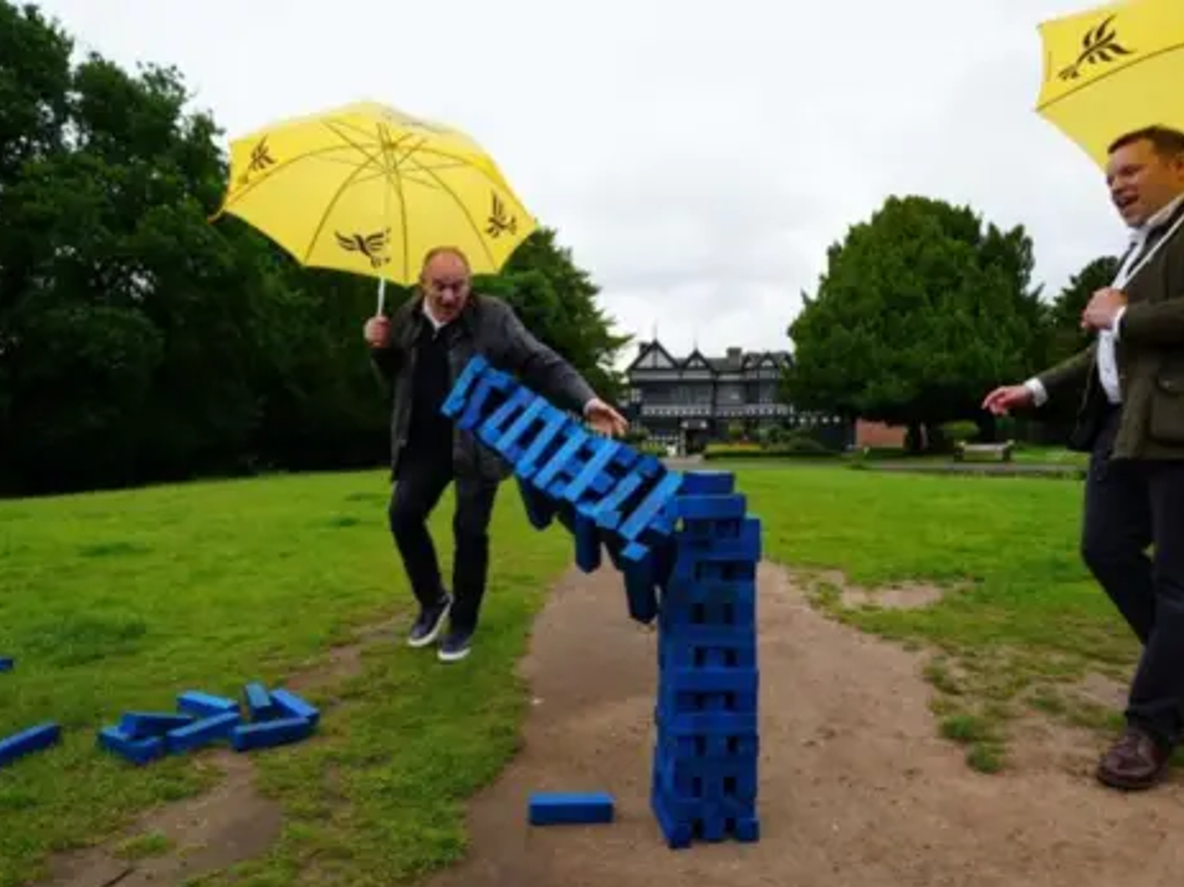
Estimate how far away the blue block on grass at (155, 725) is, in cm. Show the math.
Edge pixels: (118, 722), (191, 722)
True size ≈ 32.3 cm
Size in the image = 191 - 118 = 73 px
Focal length ≈ 900 px
Distance from the camera = focal length * true size / size in the image = 900 * 32.3 / 73 = 398.2 cm
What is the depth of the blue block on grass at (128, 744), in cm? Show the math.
Edge pixels: (98, 737), (165, 753)
True size ≈ 29.3 cm
Size in the image = sqrt((165 - 98)^2 + (753 - 737)^2) = 69 px
Distance from the camera = focal length * true size / size in the image = 900 * 29.3 / 69 = 382.2 cm
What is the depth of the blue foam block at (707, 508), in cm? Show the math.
Edge pixels: (675, 508), (746, 506)
True size ≈ 24.0 cm
Size in the image = sqrt((746 - 675)^2 + (508 - 506)^2) = 71 px
Distance from the camera = focal length * true size / size in the image = 900 * 24.0 / 71 = 304.2 cm
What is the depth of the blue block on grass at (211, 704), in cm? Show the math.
Edge pixels: (176, 703), (238, 703)
True size ≈ 29.3 cm
Size in the image = 238 - 176 = 62 px
Distance from the camera = focal length * true size / size in the image = 900 * 29.3 / 62 = 425.3 cm
